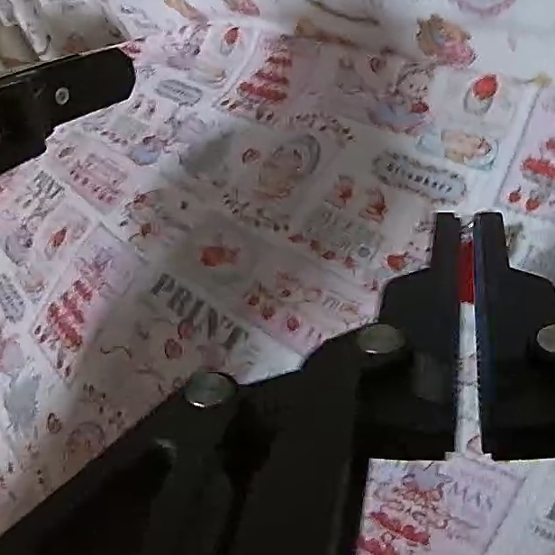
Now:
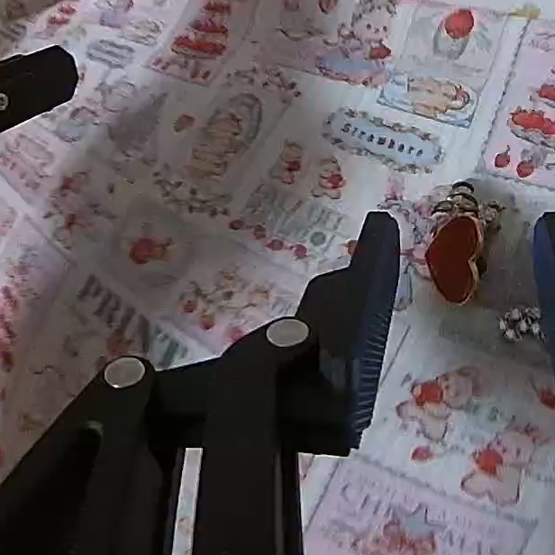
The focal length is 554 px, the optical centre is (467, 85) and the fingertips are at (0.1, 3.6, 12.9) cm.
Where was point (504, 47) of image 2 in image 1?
[521, 108]
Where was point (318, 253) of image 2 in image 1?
[363, 264]
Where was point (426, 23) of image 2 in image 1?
[459, 86]
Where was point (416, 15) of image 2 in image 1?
[451, 79]
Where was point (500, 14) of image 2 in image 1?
[519, 81]
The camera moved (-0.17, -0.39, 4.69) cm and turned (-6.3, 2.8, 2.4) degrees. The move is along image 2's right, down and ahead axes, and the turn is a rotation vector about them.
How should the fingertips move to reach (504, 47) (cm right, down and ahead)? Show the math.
Same point in image 1: (521, 108)
Lens distortion: small
Without the rotation = (521, 108) rotated by (6.3, -2.8, -2.4) degrees = (493, 45)
Shift in x = 493 - 504 = -11 px
Pixels from centre = 493 - 467 = 26 px
Depth = (focal length * move right - pixels from centre * move ahead) / shift = (554 * (-0.17) - 26 * 4.69) / (-11) = (-94.18 - 121.94) / (-11) = -216.12 / (-11) = 19.6 cm
Right of the camera = (x - centre x) * depth / focal length = (504 - 467) * 19.6 / 554 = 1.3 cm
Down from the camera = (y - centre y) * depth / focal length = (47 - 85) * 19.6 / 554 = -1.3 cm
Offset = (right, down, depth) - fingertips = (1.3, -1.3, 19.6) - (0.1, 3.6, 12.9) = (1.2, -4.9, 6.7) cm
Is that point where the fingertips would close? no
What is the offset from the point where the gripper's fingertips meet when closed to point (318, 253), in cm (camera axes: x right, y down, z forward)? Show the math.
Same point in image 1: (363, 264)
Lens distortion: large, but it mostly cancels out here
Without the rotation = (363, 264) rotated by (6.3, -2.8, -2.4) degrees = (344, 205)
Shift in y = 205 - 253 = -48 px
Pixels from centre = 205 - 85 = 120 px
Depth = (focal length * move down - pixels from centre * move ahead) / shift = (554 * (-0.39) - 120 * 4.69) / (-48) = (-216.06 - 562.8) / (-48) = -778.86 / (-48) = 16.2 cm
Right of the camera ≈ -4.6 cm
Down from the camera ≈ 5.2 cm
Offset = (right, down, depth) - fingertips = (-4.6, 5.2, 16.2) - (0.1, 3.6, 12.9) = (-4.7, 1.6, 3.3) cm
Is that point where the fingertips would close? no
